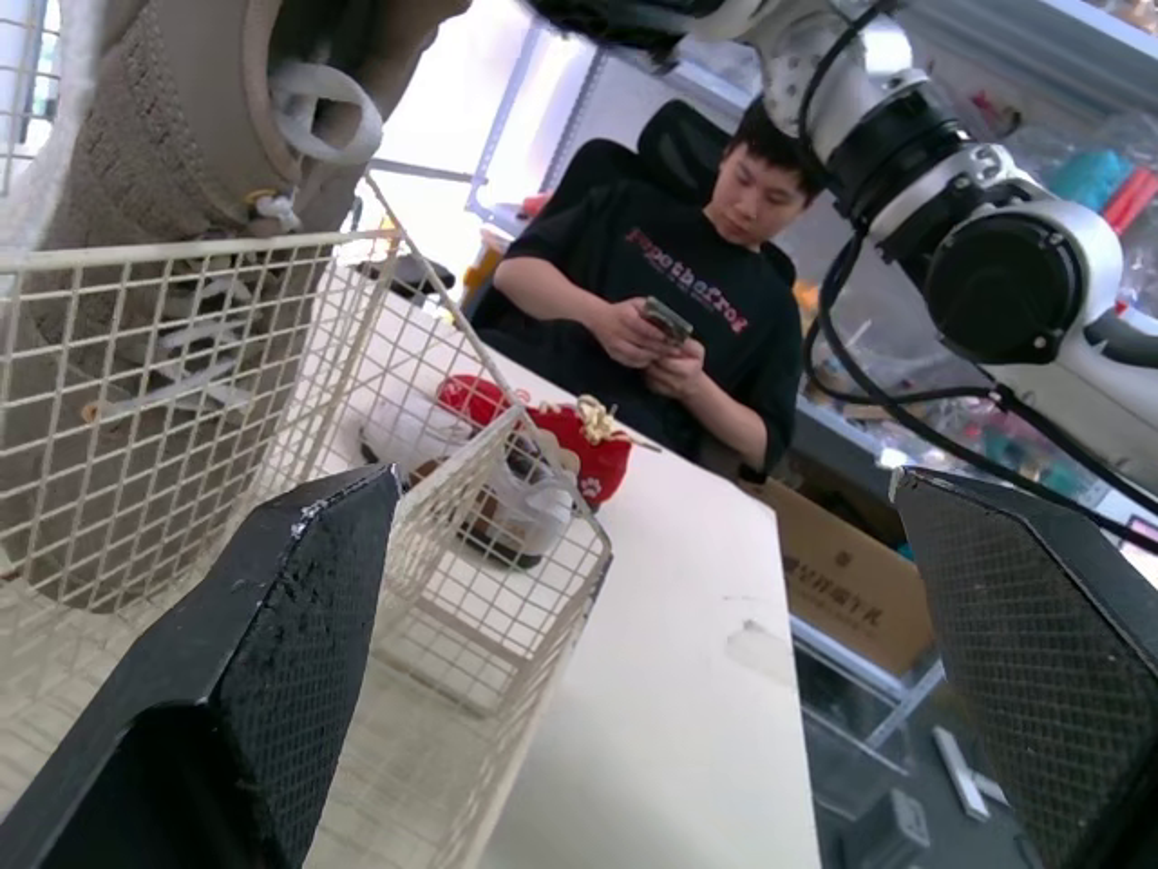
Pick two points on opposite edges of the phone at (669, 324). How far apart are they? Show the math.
Real size ~ 6.9 cm
Opposite edges: (646, 302), (686, 339)
Size in pixels = sqrt((686 - 646)**2 + (339 - 302)**2) = 54 px
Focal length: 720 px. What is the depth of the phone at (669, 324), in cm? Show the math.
Depth = focal length * real size / size in pixels = 720 * 6.9 / 54 = 92.0 cm
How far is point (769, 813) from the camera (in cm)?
38.6
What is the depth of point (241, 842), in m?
0.062
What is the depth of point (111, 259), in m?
0.161
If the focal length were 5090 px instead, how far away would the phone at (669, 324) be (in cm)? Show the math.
Depth = focal length * real size / size in pixels = 5090 * 6.9 / 54 = 650.4 cm
